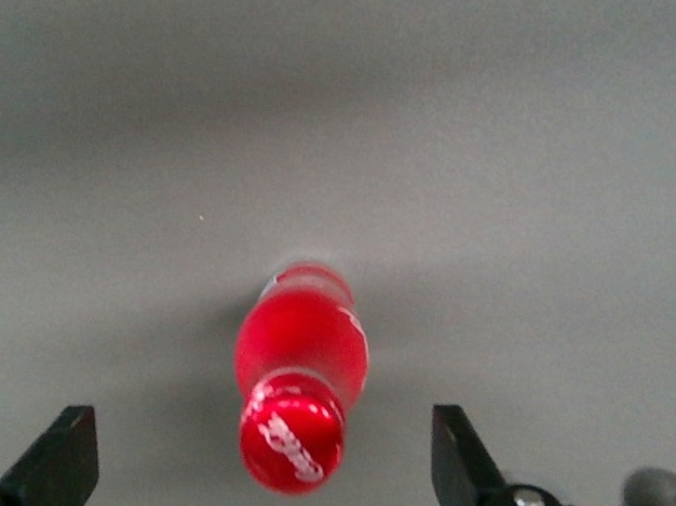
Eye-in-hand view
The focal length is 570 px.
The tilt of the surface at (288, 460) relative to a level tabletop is 2 degrees.
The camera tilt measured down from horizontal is 83 degrees.
